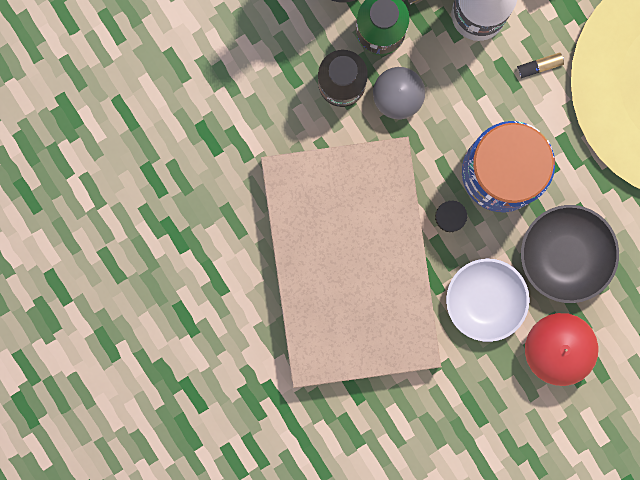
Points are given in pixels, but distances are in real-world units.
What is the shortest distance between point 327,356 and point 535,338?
0.223 m

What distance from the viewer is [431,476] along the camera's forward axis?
2.280m

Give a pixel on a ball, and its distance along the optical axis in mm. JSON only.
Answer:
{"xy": [399, 93], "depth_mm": 2238}

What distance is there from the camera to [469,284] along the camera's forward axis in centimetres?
228.3

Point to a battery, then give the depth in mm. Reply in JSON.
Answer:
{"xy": [540, 65], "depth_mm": 2282}

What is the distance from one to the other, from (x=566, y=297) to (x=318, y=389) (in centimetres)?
28.7

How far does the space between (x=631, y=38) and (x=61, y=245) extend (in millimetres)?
663

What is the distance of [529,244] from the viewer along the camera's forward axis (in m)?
2.274

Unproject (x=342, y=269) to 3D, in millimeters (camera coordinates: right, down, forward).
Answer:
(24, 32, 2252)

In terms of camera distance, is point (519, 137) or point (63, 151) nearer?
point (519, 137)

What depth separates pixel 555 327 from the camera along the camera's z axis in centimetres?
222.1

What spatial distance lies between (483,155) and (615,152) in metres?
0.201

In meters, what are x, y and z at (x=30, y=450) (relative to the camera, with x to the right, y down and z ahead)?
(-0.315, 0.229, 2.282)

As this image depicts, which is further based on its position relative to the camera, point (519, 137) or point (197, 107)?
point (197, 107)

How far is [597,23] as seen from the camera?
2.282 meters

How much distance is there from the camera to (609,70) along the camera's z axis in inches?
90.08

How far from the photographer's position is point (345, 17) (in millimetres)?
2298

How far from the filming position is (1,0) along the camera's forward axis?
2.299m
